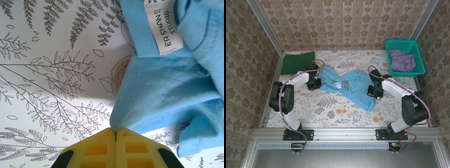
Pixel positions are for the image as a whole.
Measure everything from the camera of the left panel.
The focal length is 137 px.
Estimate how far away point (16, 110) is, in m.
0.112
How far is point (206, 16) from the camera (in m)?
0.070
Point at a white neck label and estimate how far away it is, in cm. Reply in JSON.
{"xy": [162, 28], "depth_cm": 9.1}
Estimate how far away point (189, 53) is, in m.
0.099
